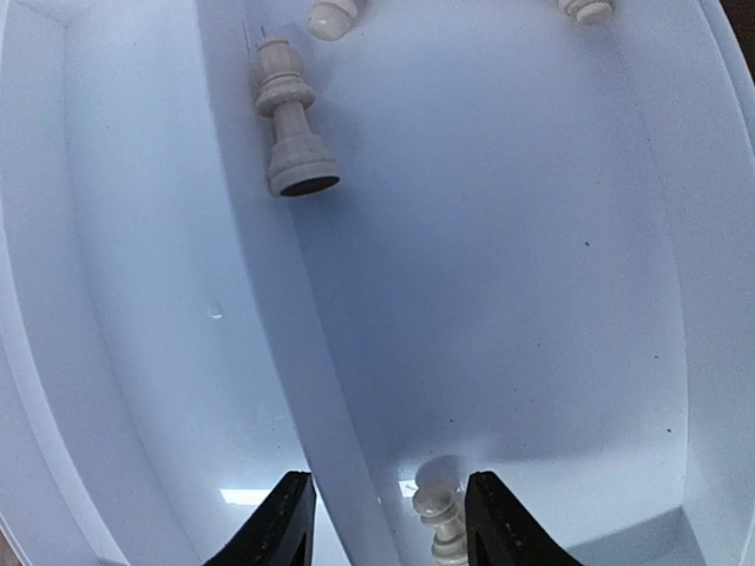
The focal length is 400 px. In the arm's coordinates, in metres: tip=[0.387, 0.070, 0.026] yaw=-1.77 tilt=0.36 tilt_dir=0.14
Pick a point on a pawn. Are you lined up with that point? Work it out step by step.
Pawn: at (332, 17)
Spot straight below the gripper: (395, 470)
Error right in the image ~ -0.011 m
Error up in the image ~ 0.118 m
Image right, in the arm's axes = (cos(yaw), sin(yaw)) = (cos(-1.77), sin(-1.77)) = (-0.198, -0.980)
Image up, in the arm's axes = (-sin(yaw), cos(yaw)) = (0.980, -0.198)
Move = error right * image right + error up * image up = -0.011 * (-0.198, -0.980) + 0.118 * (0.980, -0.198) = (0.118, -0.013) m
Target = tip + move = (0.387, 0.070) + (0.118, -0.013) = (0.505, 0.057) m
Distance to move = sqrt(0.118**2 + (-0.013)**2) = 0.119 m
Lined up (within 0.02 m)? 0.119 >= 0.02, so no
